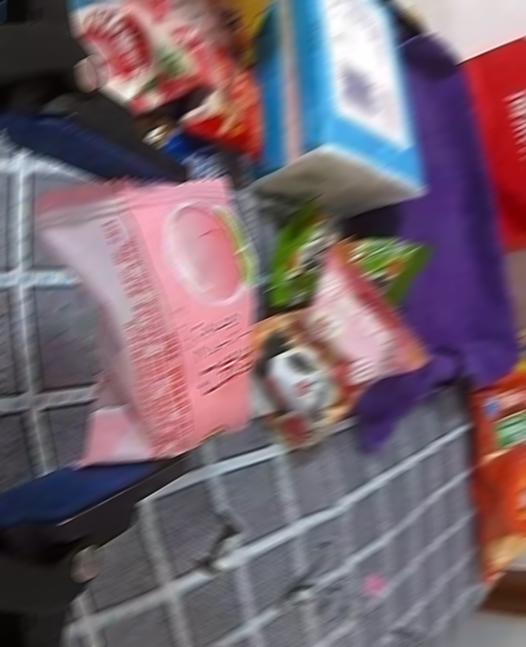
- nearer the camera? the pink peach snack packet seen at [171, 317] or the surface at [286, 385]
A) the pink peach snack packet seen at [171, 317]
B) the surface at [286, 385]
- A
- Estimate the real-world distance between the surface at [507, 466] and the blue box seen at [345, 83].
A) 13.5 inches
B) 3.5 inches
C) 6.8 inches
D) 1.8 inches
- A
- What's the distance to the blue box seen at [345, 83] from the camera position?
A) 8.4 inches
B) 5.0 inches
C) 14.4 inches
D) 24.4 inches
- A
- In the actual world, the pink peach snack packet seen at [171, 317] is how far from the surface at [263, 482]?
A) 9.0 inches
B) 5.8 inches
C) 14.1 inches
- B
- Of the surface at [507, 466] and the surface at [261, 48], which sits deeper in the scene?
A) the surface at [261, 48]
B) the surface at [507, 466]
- B
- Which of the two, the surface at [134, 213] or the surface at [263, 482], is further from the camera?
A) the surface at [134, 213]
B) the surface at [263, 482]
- B
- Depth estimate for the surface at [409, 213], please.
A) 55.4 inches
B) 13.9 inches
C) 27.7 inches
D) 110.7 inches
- B
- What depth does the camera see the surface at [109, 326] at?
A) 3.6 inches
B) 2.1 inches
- A
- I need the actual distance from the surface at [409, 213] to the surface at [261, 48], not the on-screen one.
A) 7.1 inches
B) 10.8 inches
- A
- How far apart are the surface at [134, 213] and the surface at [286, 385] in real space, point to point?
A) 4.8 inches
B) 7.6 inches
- A
